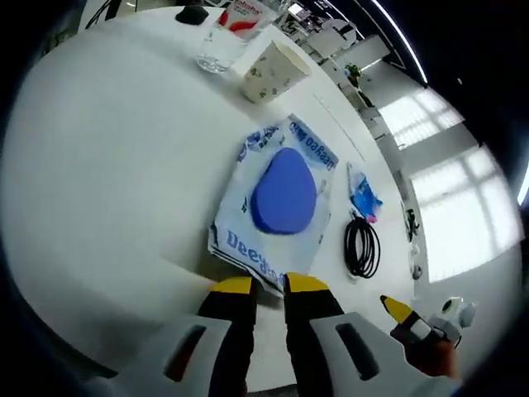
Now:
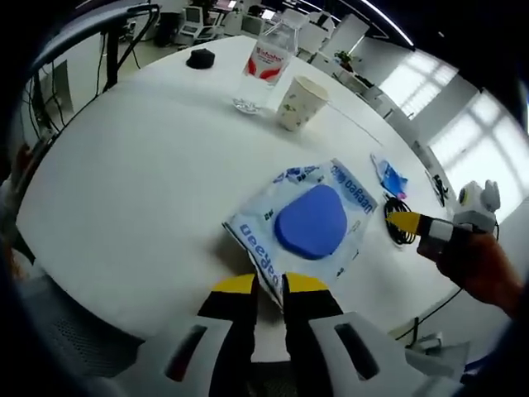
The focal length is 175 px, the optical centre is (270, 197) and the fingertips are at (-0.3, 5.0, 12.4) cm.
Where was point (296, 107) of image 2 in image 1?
[263, 73]
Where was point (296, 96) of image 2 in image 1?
[266, 59]
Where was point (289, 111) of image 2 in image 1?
[254, 76]
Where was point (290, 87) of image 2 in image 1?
[265, 50]
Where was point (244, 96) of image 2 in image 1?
[209, 51]
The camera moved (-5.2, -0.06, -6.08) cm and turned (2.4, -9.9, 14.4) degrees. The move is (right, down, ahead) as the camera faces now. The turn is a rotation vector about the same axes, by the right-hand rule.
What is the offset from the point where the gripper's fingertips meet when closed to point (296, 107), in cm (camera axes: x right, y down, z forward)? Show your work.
In image 1: (263, 73)
Lens distortion: too large to triangulate
Depth ≈ 23.6 cm
Right of the camera ≈ 3.9 cm
Down from the camera ≈ -13.4 cm
Offset = (right, down, depth) - fingertips = (3.9, -13.4, 23.6) - (-0.3, 5.0, 12.4) = (4.2, -18.4, 11.2) cm
Is that point where the fingertips would close? no
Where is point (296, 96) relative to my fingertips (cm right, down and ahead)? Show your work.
In image 1: (266, 59)
Lens distortion: too large to triangulate
Depth ≈ 22.2 cm
Right of the camera ≈ 3.7 cm
Down from the camera ≈ -14.7 cm
Offset = (right, down, depth) - fingertips = (3.7, -14.7, 22.2) - (-0.3, 5.0, 12.4) = (4.0, -19.7, 9.8) cm
Is that point where the fingertips would close? no
